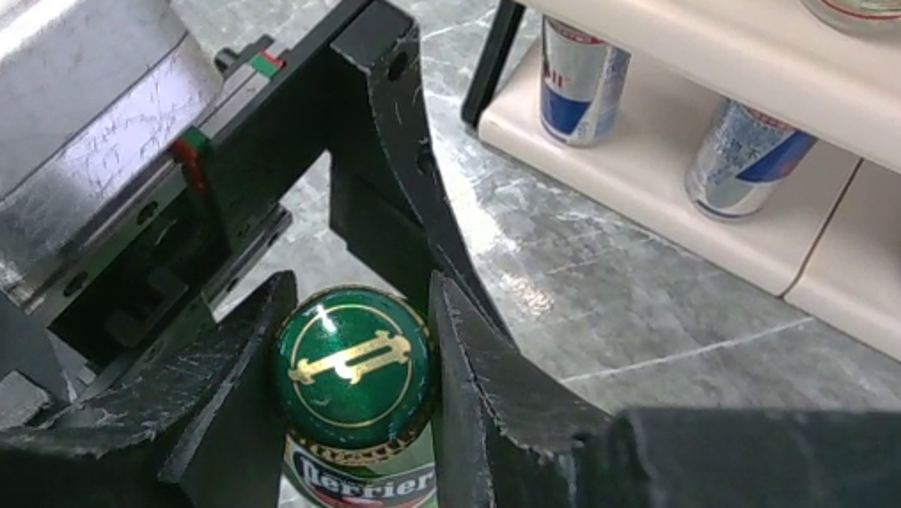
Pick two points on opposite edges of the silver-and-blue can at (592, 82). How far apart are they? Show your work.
Physical span ~ 4.8 cm
Opposite edges: (541, 81), (623, 84)
Apparent span = sqrt((623 - 541)**2 + (84 - 81)**2) = 82 px
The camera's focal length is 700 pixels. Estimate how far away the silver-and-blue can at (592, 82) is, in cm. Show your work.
Distance from the camera = focal length * physical span / apparent span = 700 * 4.8 / 82 = 41.0 cm
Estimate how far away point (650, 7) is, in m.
0.29
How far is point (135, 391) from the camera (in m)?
0.08
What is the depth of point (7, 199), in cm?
8.5
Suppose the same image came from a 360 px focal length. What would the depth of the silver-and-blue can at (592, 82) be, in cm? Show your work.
Distance from the camera = focal length * physical span / apparent span = 360 * 4.8 / 82 = 21.1 cm
